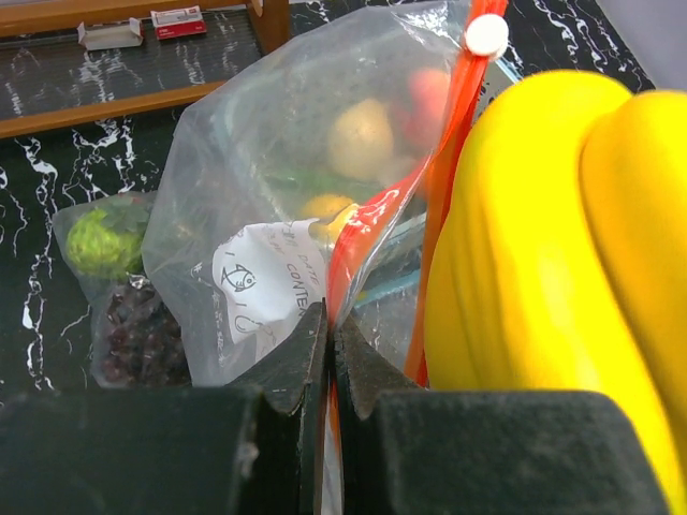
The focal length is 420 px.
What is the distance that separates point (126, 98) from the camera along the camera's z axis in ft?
1.830

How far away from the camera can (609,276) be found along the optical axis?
9.6cm

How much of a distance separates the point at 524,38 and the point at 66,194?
2.386 feet

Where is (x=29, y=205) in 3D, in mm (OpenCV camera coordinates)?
(-359, -65, 487)

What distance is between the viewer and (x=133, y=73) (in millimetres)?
573

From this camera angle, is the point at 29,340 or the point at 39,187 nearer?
the point at 29,340

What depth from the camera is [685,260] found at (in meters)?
0.082

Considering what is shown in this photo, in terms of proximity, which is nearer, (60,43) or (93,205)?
(93,205)

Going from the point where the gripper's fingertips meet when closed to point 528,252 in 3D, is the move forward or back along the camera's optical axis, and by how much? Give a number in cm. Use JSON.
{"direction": "back", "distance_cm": 5.1}

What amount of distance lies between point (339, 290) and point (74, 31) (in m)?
0.695

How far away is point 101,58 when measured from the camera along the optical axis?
22.67 inches

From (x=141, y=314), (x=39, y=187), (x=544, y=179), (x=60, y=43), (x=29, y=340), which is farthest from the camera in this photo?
(x=60, y=43)

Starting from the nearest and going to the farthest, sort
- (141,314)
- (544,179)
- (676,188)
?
(676,188)
(544,179)
(141,314)

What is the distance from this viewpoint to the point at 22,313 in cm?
44.3

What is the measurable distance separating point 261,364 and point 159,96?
1.803 feet

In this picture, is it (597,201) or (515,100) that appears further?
(515,100)

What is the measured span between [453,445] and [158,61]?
0.678m

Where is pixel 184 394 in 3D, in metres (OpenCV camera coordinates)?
(-0.012, 0.011, 0.034)

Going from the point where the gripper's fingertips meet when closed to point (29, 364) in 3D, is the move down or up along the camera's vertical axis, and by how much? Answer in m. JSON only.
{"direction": "down", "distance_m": 0.087}

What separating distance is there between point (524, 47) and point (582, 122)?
2.275 ft

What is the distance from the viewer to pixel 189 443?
3.1 cm

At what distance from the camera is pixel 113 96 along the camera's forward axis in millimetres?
556

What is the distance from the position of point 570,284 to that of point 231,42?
649 millimetres

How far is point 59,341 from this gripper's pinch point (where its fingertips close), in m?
0.413

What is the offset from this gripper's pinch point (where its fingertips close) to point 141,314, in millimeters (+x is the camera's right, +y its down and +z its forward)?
(-172, 30, 226)

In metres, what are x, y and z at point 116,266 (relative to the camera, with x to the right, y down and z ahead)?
(-0.213, 0.006, 0.407)

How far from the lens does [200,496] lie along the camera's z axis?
0.029m
